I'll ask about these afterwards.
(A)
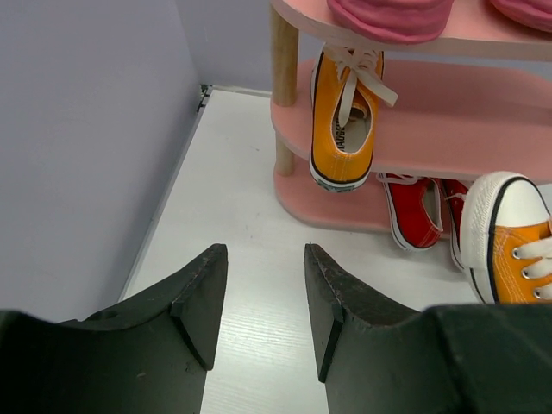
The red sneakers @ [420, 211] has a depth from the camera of 48.6 centimetres.
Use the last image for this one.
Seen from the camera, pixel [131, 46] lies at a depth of 47.5 centimetres.
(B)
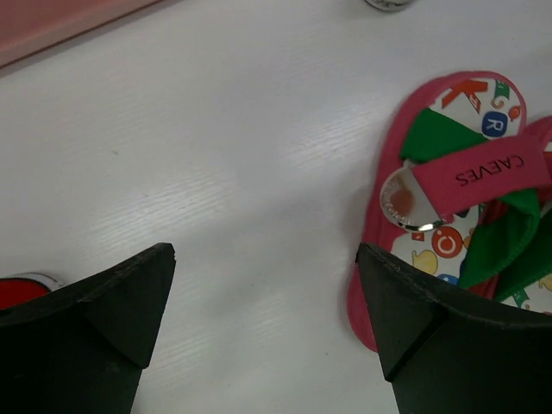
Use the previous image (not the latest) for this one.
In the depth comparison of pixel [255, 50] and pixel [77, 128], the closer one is pixel [77, 128].
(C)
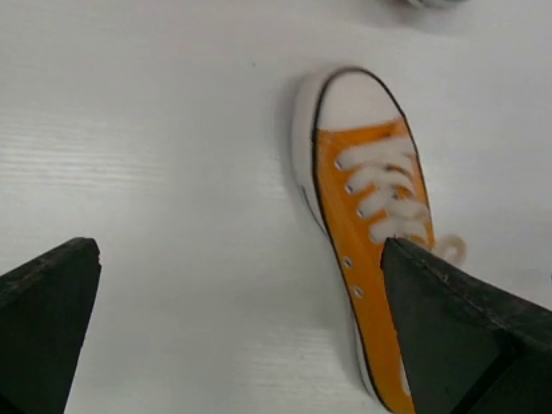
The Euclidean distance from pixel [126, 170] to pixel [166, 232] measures 4.9 centimetres.
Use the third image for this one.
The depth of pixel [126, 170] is 34.2 centimetres.
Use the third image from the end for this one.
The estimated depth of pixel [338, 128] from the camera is 38.7 centimetres.
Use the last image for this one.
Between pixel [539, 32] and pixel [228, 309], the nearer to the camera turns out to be pixel [228, 309].
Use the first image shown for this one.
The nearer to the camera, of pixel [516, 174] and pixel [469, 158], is pixel [516, 174].
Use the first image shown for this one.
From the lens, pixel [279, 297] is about 51.4 centimetres away.
